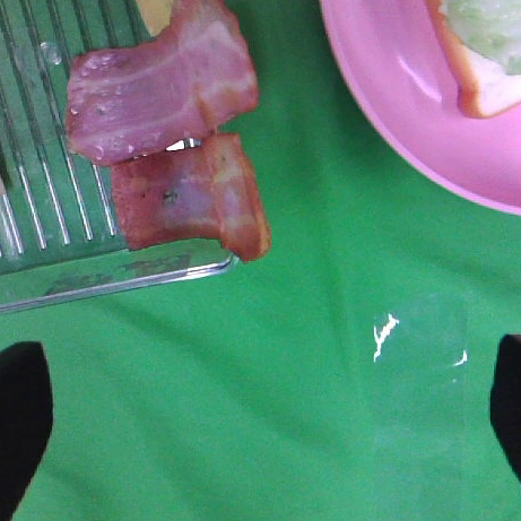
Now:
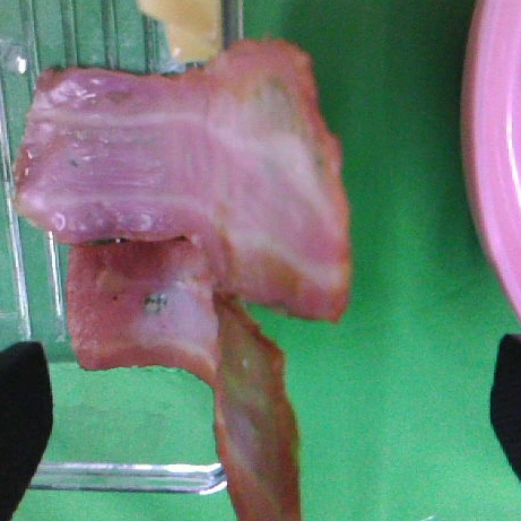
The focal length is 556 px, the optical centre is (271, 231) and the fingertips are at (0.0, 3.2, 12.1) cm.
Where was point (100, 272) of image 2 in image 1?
[130, 180]
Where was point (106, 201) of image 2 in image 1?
[127, 132]
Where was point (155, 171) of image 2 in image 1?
[153, 104]
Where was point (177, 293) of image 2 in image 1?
[183, 187]
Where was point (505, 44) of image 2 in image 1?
out of view
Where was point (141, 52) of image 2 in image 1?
[131, 35]
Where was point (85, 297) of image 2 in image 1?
[124, 199]
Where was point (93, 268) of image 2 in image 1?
[126, 177]
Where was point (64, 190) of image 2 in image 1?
[99, 131]
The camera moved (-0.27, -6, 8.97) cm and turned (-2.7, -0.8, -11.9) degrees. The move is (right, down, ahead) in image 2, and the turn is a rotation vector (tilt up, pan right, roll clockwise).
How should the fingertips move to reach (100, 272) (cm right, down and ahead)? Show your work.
Same point in image 1: (130, 180)
Lens distortion: small
Without the rotation = (130, 180) rotated by (2.7, 0.8, 11.9) degrees = (154, 126)
Disparity in y = 126 − 272 = -146 px
Pixels from centre = 126 − 231 = -105 px
Depth = (focal length × move down − pixels from centre × move ahead) ÷ disparity = (556 × (-6) − (-105) × 8.97) ÷ (-146) = (-3336 − (-941.85)) ÷ (-146) = -2394.15 ÷ (-146) = 16.4 cm
Right of the camera = (x − centre x) × depth ÷ focal length = (100 − 271) × 16.4 ÷ 556 = -5.0 cm
Down from the camera = (y − centre y) × depth ÷ focal length = (272 − 231) × 16.4 ÷ 556 = 1.2 cm
Offset = (right, down, depth) − fingertips = (-5.0, 1.2, 16.4) − (0.0, 3.2, 12.1) = (-5.0, -2.0, 4.3) cm
Is that point where the fingertips would close? no
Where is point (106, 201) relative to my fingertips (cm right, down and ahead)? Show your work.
Same point in image 1: (127, 132)
Lens distortion: small
Without the rotation = (127, 132) rotated by (2.7, 0.8, 11.9) degrees = (160, 78)
Disparity in y = 78 − 201 = -123 px
Pixels from centre = 78 − 231 = -153 px
Depth = (focal length × move down − pixels from centre × move ahead) ÷ disparity = (556 × (-6) − (-153) × 8.97) ÷ (-123) = (-3336 − (-1372.41)) ÷ (-123) = -1963.59 ÷ (-123) = 16.0 cm
Right of the camera = (x − centre x) × depth ÷ focal length = (106 − 271) × 16.0 ÷ 556 = -4.7 cm
Down from the camera = (y − centre y) × depth ÷ focal length = (201 − 231) × 16.0 ÷ 556 = -0.9 cm
Offset = (right, down, depth) − fingertips = (-4.7, -0.9, 16.0) − (0.0, 3.2, 12.1) = (-4.7, -4.1, 3.9) cm
Is that point where the fingertips would close? no
